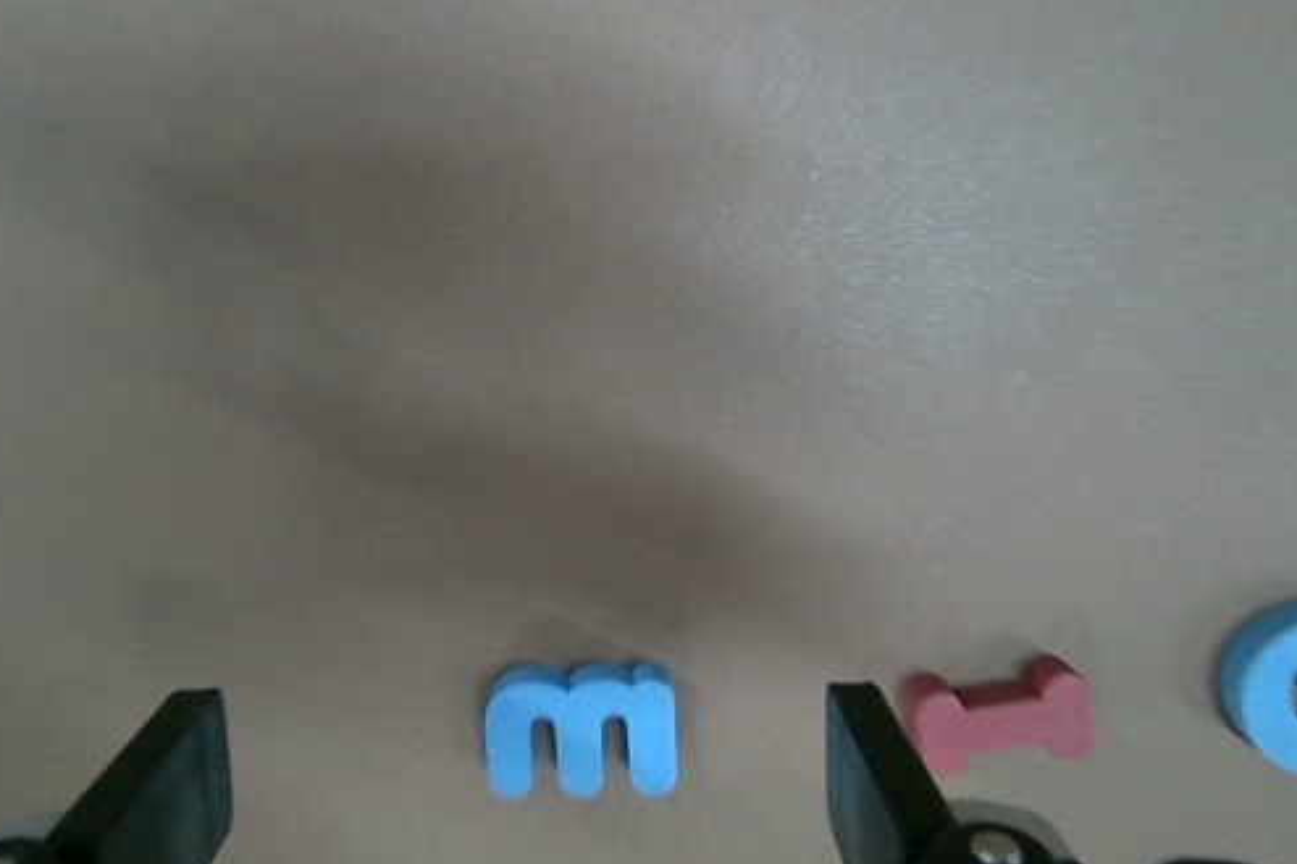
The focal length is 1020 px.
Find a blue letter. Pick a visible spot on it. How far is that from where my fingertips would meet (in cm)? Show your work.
Where the fingertips would meet: pixel (530, 702), depth ≈ 16.4 cm
Blue letter: pixel (576, 702), depth ≈ 18.9 cm
Forward = object depth - fingertip depth = 18.9 - 16.4 = 2.5 cm
Right of the fingertips ≈ 0.7 cm
Down from the fingertips ≈ 0.9 cm
Total distance = sqrt(forward^2 + right^2 + down^2) = sqrt(2.5^2 + 0.7^2 + 0.9^2) = 2.7 cm
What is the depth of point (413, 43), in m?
0.178
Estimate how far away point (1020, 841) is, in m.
0.103
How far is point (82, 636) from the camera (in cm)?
19.9
